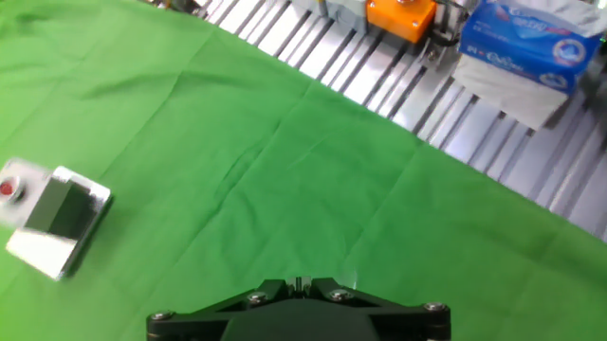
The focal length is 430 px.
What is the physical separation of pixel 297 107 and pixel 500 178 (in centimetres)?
28.0

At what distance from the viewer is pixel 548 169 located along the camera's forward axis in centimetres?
52.1

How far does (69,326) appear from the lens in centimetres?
56.0

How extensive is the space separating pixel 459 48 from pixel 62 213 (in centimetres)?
55.1

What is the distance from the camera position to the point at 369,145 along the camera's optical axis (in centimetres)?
56.7

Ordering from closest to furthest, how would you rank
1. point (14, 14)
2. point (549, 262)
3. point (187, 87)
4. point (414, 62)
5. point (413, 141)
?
point (549, 262), point (413, 141), point (414, 62), point (187, 87), point (14, 14)

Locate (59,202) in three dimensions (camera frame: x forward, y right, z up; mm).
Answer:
(552, -317, -46)

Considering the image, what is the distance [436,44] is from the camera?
0.577 meters

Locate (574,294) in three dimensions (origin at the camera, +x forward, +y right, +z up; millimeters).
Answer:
(468, 292, -139)

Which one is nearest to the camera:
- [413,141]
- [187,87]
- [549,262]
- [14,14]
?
[549,262]

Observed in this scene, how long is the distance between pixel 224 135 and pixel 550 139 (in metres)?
0.427

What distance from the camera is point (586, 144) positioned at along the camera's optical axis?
20.57 inches

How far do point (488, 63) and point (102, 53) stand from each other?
58.2 cm

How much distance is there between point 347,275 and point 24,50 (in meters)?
0.657

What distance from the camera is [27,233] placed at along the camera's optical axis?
0.603 meters

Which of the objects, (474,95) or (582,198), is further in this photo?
(474,95)

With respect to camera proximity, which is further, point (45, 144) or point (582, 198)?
point (45, 144)

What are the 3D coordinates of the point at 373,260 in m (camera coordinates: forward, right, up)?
(0.520, 0.081, -0.113)

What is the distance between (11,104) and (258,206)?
0.458 meters

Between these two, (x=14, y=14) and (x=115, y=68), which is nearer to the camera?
(x=115, y=68)

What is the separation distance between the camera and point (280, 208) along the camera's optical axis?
56.3 cm

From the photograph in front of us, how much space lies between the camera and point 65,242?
588 mm

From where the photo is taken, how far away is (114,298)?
56.2cm
